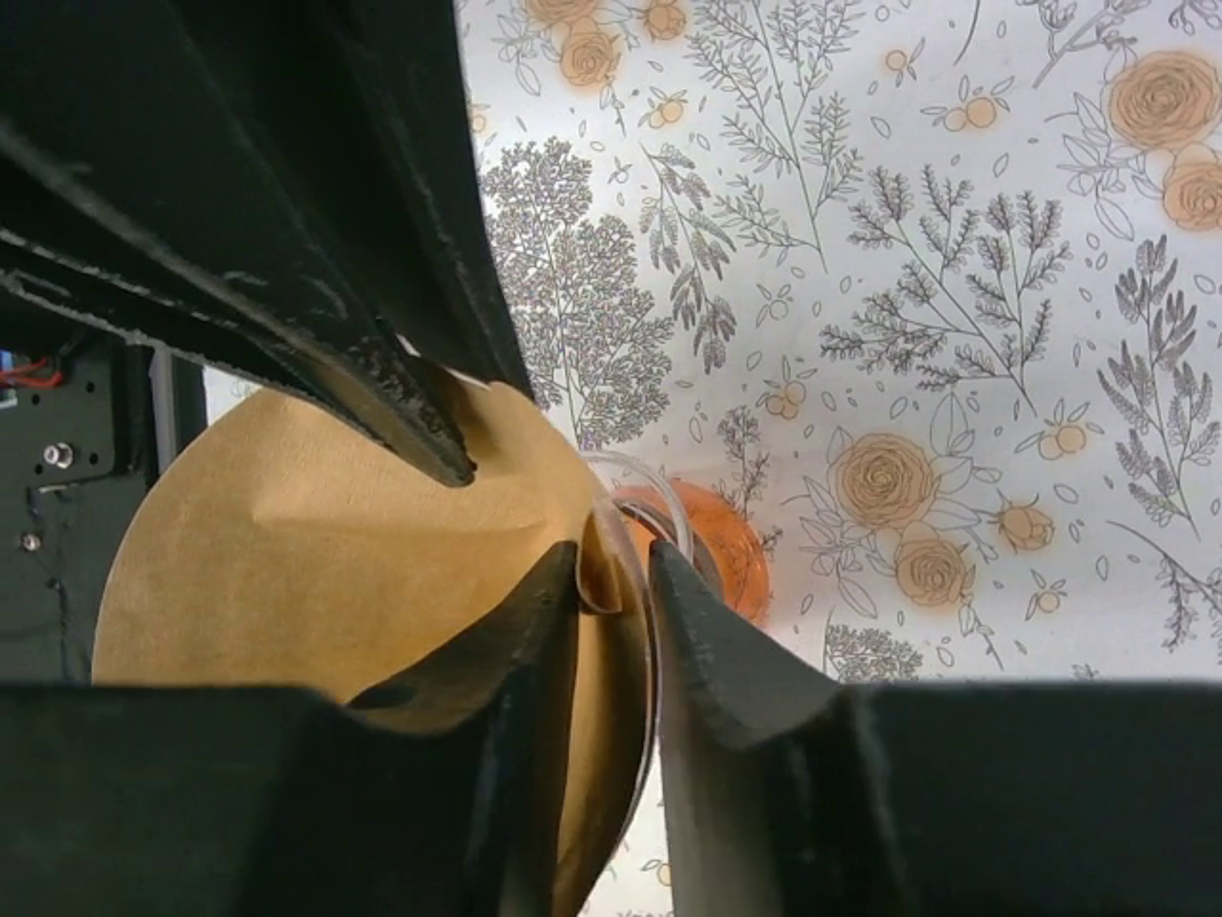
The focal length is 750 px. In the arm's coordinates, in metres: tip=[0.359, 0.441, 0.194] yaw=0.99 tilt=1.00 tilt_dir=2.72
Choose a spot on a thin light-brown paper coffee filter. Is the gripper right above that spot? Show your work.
Thin light-brown paper coffee filter: at (291, 554)
Where the gripper would land: (609, 564)
Offset right in the image ≈ -0.068 m
Offset up in the image ≈ 0.002 m
Image right, in the arm's axes = (cos(yaw), sin(yaw)) = (cos(0.99), sin(0.99)) = (0.549, 0.836)
Image up, in the arm's axes = (-sin(yaw), cos(yaw)) = (-0.836, 0.549)
Move = offset right * image right + offset up * image up = -0.068 * (0.549, 0.836) + 0.002 * (-0.836, 0.549) = (-0.039, -0.056) m
New position = tip + move = (0.359, 0.441) + (-0.039, -0.056) = (0.320, 0.385) m
Distance to move = sqrt((-0.039)^2 + (-0.056)^2) = 0.068 m
Lined up (within 0.02 m)? 0.068 >= 0.02, so no
